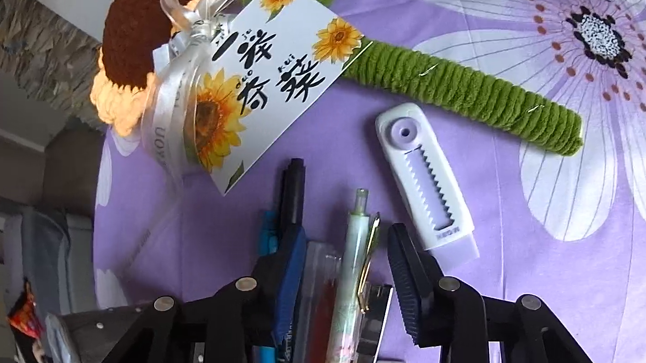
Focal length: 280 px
> which is nearer, the light green pen @ column 347, row 294 or the printed card
A: the printed card
B: the light green pen
B
> How wide is the white utility knife, for grasping purposes? I need it in mm.
24 mm
> nearer the camera? the crocheted sunflower or the red pen @ column 322, row 309
A: the red pen
B: the crocheted sunflower
A
> What distance separates the green stem from the camera?
A: 54 mm
B: 112 mm
B
